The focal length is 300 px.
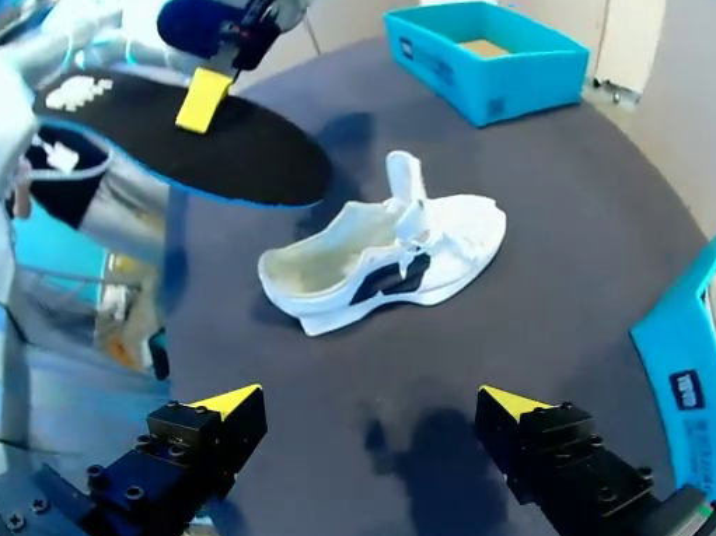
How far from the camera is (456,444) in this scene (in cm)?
27.0

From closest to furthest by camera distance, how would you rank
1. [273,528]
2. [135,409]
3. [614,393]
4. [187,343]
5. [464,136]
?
1. [614,393]
2. [273,528]
3. [187,343]
4. [464,136]
5. [135,409]

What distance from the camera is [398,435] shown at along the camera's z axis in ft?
0.948

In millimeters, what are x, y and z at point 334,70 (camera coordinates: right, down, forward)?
(-69, -528, 660)

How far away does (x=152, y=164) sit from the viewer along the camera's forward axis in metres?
0.122

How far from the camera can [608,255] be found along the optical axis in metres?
0.306

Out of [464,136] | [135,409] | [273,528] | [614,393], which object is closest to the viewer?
[614,393]

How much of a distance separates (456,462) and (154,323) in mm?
1760

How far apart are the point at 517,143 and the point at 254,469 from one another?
2.099ft

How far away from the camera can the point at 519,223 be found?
1.183 feet

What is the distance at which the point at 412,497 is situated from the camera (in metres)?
0.253

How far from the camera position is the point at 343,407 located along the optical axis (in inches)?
12.47

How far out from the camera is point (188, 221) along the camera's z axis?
52.8 centimetres

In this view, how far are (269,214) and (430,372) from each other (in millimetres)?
347

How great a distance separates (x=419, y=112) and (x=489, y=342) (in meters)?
0.431

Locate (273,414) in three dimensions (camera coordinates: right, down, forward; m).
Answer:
(-0.109, 0.184, 0.330)

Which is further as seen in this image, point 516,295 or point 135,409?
point 135,409

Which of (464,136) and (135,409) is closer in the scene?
(464,136)

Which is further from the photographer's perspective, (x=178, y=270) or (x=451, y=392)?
(x=178, y=270)

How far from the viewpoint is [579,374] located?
261 millimetres

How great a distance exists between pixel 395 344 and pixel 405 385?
4.9cm

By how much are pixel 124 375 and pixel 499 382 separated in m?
0.827

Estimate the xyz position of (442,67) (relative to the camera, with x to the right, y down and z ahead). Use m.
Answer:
(0.149, -0.374, 0.439)
